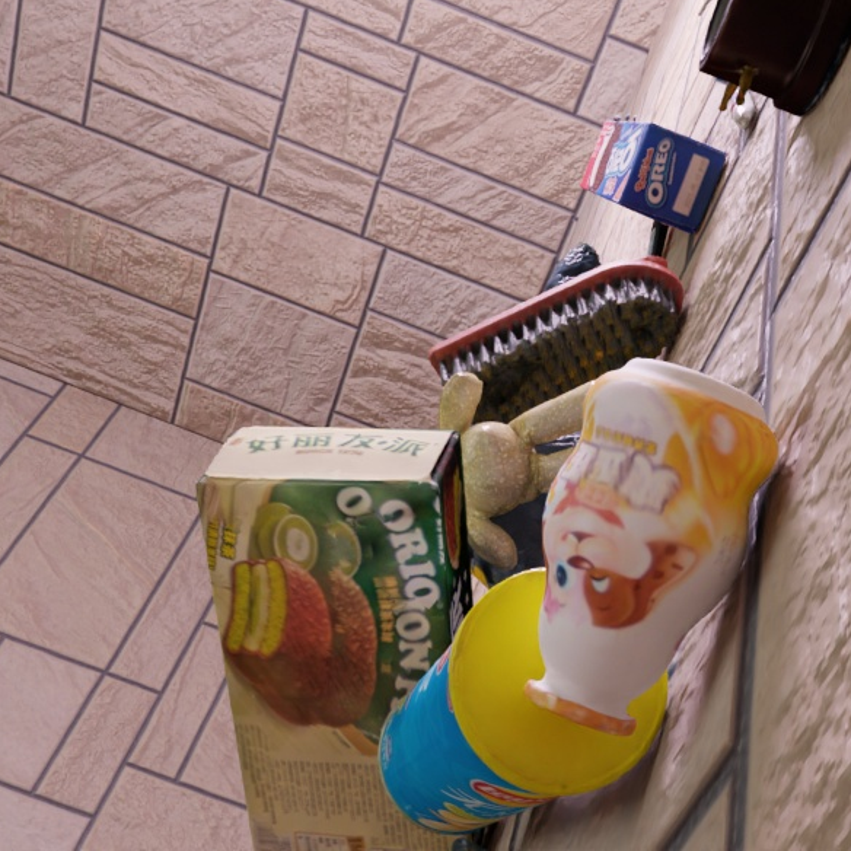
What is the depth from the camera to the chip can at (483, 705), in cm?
51.4
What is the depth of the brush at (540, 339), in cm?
75.9
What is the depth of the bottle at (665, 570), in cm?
40.6
